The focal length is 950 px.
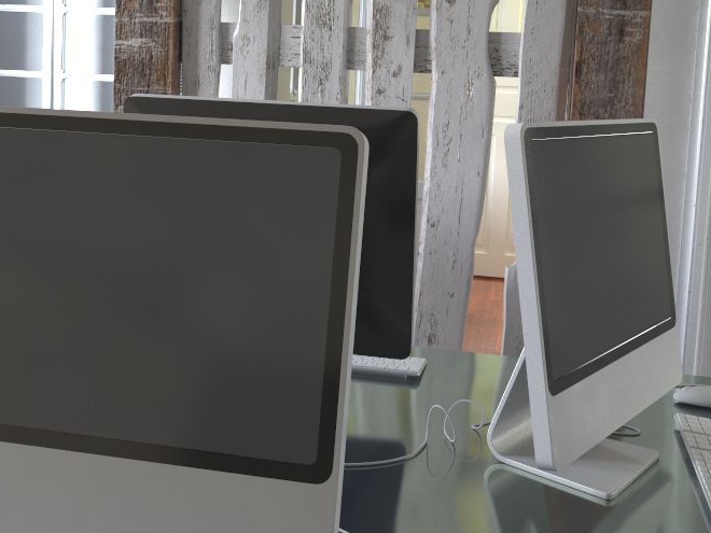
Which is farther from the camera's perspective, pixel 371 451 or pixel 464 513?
pixel 371 451

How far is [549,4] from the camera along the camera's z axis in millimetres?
2460

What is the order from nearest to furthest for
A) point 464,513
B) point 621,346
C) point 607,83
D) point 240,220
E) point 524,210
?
point 240,220
point 524,210
point 464,513
point 621,346
point 607,83

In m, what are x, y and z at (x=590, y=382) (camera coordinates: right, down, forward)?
(0.30, 0.15, 1.25)

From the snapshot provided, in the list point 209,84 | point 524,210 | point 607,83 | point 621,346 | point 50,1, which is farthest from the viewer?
point 50,1

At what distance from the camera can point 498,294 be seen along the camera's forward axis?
5725mm

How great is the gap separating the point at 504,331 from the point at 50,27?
4.55m

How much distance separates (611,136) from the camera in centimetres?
134

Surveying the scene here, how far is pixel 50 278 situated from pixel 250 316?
0.21 meters

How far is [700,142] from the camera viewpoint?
2.39 m

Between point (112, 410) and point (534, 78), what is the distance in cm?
184

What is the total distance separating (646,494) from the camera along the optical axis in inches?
51.2

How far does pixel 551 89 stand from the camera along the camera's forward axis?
8.21ft

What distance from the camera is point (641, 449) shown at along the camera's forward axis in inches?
56.3

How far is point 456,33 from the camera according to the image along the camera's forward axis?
2.52m

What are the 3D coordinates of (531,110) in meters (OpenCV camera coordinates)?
(0.47, -0.42, 2.52)

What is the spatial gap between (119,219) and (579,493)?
0.72 meters

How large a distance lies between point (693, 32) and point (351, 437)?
1.51 m

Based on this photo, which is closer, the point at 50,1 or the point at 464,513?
the point at 464,513

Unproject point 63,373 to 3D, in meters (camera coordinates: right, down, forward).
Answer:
(-0.28, 0.10, 0.94)

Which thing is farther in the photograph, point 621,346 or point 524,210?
point 621,346

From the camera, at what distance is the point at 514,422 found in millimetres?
1435

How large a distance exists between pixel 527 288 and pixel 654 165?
46 centimetres
